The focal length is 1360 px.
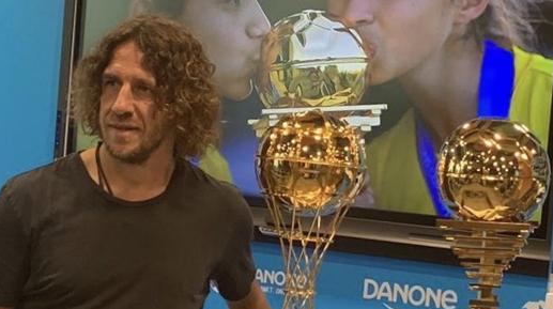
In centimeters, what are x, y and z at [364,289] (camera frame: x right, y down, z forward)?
(32, 50, 501)

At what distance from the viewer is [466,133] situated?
1949mm

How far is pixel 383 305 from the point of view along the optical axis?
16.3 ft

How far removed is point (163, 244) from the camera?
2342 mm

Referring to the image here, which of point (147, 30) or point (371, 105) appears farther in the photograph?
point (371, 105)

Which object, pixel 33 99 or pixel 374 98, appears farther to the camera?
pixel 33 99

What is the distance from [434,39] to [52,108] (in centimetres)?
185

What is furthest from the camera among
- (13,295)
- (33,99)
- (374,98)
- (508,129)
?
(33,99)

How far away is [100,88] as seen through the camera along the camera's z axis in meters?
2.45

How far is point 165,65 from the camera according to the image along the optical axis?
239cm

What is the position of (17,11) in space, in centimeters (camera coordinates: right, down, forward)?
(-109, -60, 596)

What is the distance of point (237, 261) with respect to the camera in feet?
8.14

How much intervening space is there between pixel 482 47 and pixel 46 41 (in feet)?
6.77

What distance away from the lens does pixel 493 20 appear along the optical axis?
4643 mm

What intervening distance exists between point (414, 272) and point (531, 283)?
18.3 inches

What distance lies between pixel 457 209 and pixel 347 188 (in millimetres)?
186

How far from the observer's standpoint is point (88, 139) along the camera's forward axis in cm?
556

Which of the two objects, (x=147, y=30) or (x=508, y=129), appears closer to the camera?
(x=508, y=129)

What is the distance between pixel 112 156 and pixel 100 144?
0.25ft

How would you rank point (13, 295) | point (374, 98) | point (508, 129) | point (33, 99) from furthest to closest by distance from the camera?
point (33, 99) > point (374, 98) > point (13, 295) > point (508, 129)

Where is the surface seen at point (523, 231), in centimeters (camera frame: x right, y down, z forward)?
(35, 11, 190)

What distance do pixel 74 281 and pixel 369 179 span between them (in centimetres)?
273

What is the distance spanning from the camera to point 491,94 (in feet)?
15.2
